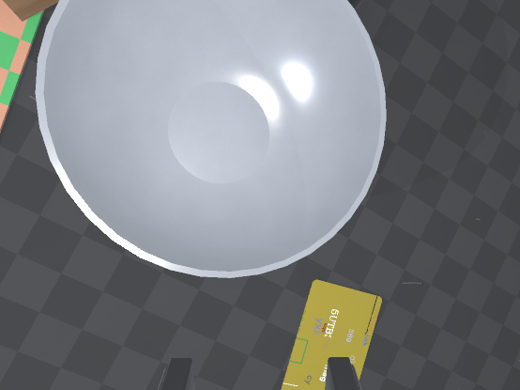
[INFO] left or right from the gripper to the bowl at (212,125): left
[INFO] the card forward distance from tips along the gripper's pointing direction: 11.8 centimeters
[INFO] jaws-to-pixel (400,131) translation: right: 9.7 centimeters, then up: 3.9 centimeters, then forward: 17.7 centimeters
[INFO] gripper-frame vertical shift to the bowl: up: 4.7 centimeters
